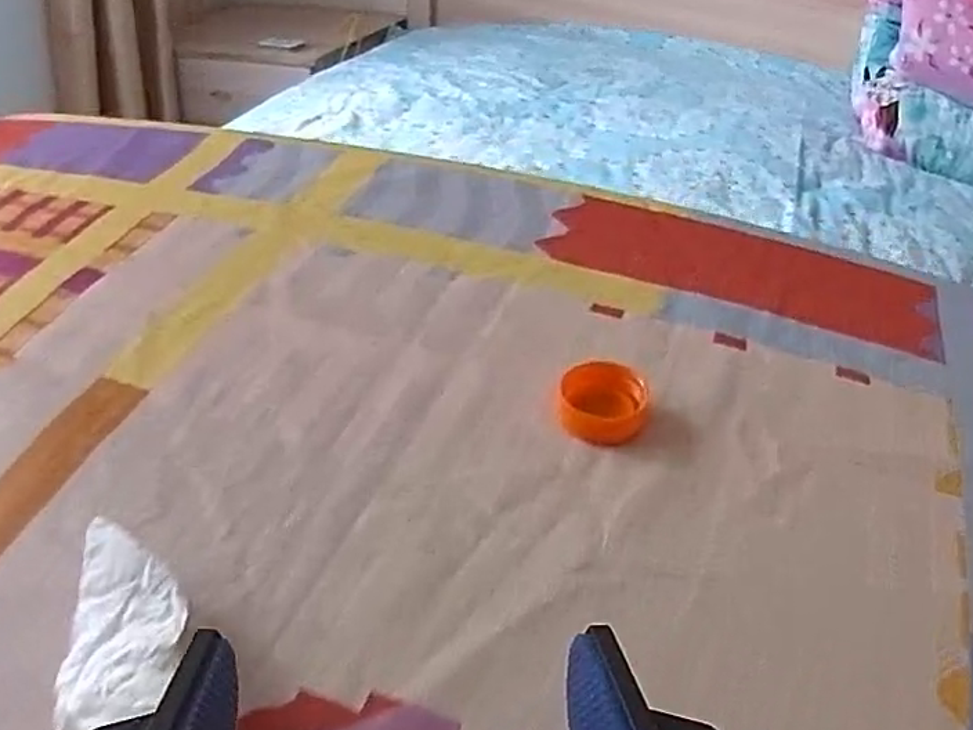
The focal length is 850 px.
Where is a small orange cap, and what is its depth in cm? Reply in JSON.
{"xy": [599, 400], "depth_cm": 28.2}
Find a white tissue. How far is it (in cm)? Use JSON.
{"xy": [130, 611], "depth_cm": 20.3}
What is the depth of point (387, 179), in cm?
41.2
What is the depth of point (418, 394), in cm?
29.2
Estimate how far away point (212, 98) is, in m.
1.781
